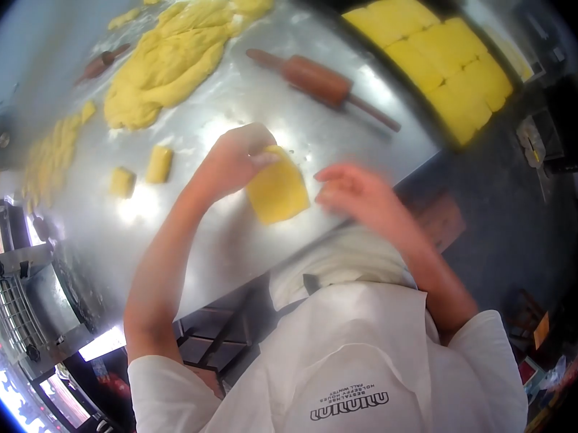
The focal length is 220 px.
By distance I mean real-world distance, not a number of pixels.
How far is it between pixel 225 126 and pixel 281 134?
11.2 cm

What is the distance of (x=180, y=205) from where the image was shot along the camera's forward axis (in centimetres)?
25.7

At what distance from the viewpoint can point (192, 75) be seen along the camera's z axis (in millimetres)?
368

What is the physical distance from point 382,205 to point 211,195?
0.216m

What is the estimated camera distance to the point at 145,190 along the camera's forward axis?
1.445 ft

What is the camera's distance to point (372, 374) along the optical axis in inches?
6.90

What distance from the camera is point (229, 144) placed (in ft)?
0.877

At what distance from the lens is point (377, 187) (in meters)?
0.268

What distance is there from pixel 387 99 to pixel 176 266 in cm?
47.1

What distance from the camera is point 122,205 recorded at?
0.452 meters

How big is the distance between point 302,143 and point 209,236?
0.257 m

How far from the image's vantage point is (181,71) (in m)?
0.355

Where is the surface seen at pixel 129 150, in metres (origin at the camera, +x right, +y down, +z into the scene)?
(-0.395, -0.162, 0.429)

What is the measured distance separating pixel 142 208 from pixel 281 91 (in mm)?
411

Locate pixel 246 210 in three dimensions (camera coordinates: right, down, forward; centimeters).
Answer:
(-7.8, -1.2, 40.6)

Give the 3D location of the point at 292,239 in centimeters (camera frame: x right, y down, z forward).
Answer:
(0.6, 4.2, 40.7)

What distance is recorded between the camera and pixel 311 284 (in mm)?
390

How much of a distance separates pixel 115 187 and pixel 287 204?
459mm
